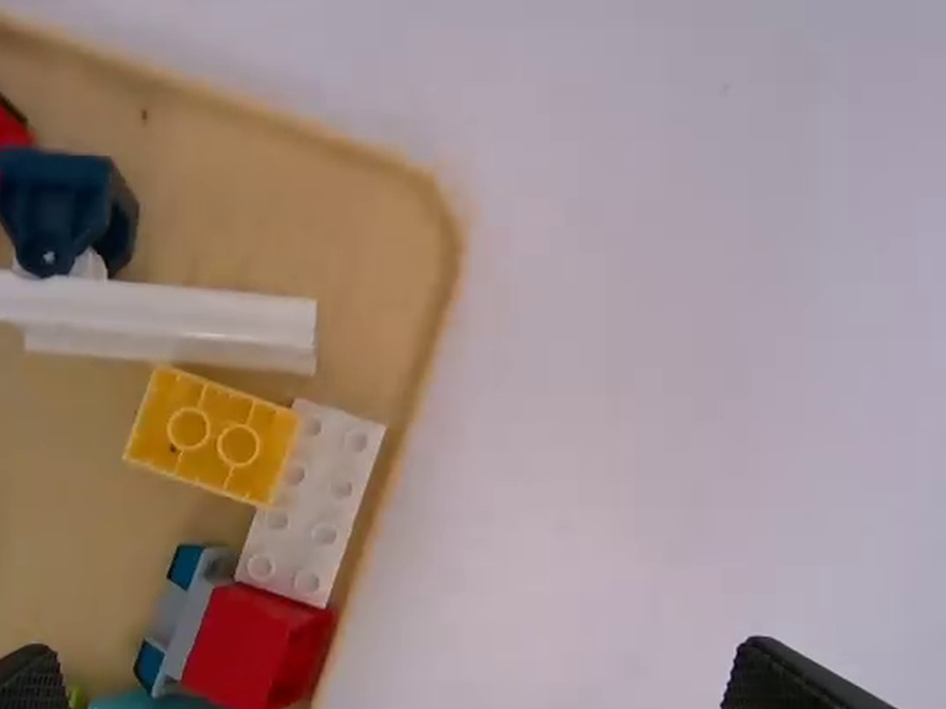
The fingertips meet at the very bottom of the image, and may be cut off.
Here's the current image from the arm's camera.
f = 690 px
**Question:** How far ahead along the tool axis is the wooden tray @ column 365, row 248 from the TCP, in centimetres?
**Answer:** 17.5 centimeters

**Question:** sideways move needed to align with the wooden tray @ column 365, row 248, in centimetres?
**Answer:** Left 1.1 centimeters

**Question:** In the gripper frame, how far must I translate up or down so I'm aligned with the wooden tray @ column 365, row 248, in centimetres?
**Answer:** Up 2.4 centimeters

